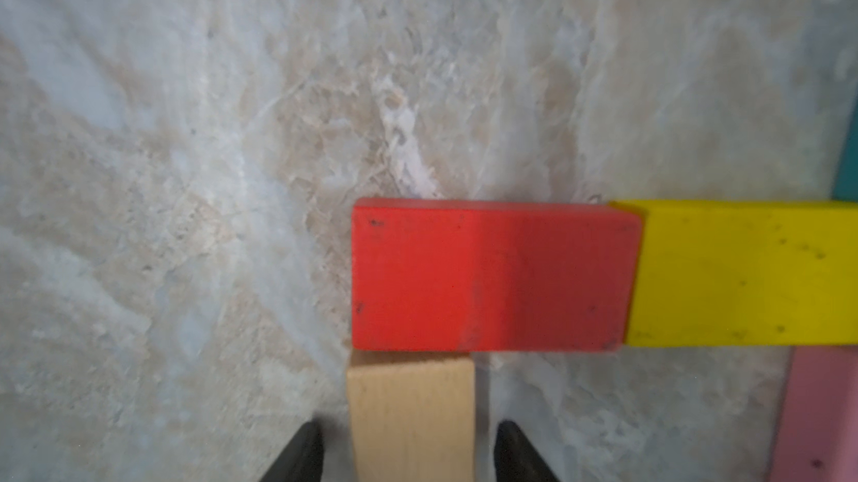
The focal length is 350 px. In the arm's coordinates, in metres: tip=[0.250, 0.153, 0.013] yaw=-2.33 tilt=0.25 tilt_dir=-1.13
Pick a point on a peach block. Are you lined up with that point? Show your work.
Peach block: at (410, 416)
Where the gripper would land: (414, 441)
Offset right in the picture ≈ -0.002 m
Offset up in the picture ≈ 0.017 m
Picture right, in the arm's axes = (cos(yaw), sin(yaw)) = (cos(-2.33), sin(-2.33)) = (-0.688, -0.725)
Picture up, in the arm's axes = (-sin(yaw), cos(yaw)) = (0.725, -0.688)
Move = offset right × picture right + offset up × picture up = -0.002 × (-0.688, -0.725) + 0.017 × (0.725, -0.688) = (0.014, -0.010) m
Target = tip + move = (0.250, 0.153) + (0.014, -0.010) = (0.264, 0.143) m
Distance to move = √(0.014² + (-0.010)²) = 0.017 m
Lined up (within 0.02 m)? 0.017 < 0.02, so yes
